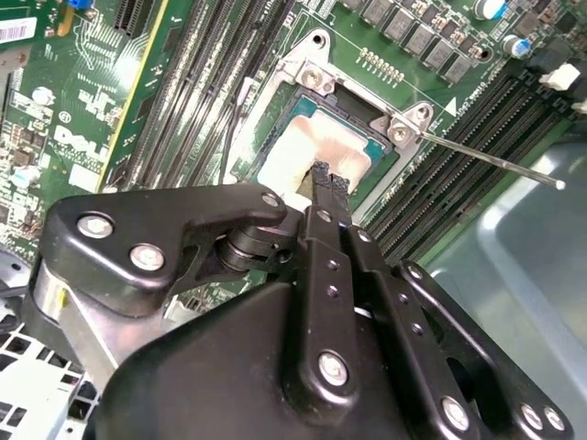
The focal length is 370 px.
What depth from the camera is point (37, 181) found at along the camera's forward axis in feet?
0.608

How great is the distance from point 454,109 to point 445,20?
0.123 ft

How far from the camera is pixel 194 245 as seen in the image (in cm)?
9.6

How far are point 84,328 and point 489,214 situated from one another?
0.617 feet

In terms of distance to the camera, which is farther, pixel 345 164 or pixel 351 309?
pixel 345 164

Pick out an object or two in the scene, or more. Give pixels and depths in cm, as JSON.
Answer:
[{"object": "cpu", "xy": [307, 151], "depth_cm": 16.5}, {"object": "thin locking lever", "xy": [495, 160], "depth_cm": 12.0}]

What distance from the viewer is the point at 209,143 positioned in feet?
0.559

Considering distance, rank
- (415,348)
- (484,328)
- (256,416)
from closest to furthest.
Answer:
1. (256,416)
2. (415,348)
3. (484,328)

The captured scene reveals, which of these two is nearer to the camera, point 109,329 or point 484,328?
point 109,329

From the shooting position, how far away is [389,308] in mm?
89

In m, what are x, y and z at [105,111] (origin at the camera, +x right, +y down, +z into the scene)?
(-0.085, -0.049, 0.165)

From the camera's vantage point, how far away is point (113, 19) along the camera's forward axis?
0.476 feet

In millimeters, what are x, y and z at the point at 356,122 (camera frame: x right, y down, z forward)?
(29, -43, 163)

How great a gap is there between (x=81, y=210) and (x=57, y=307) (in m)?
0.020

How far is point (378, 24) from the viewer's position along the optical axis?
14.2 centimetres

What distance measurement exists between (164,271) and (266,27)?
0.115 metres

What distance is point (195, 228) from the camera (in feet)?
0.288

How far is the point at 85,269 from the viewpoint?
0.065m
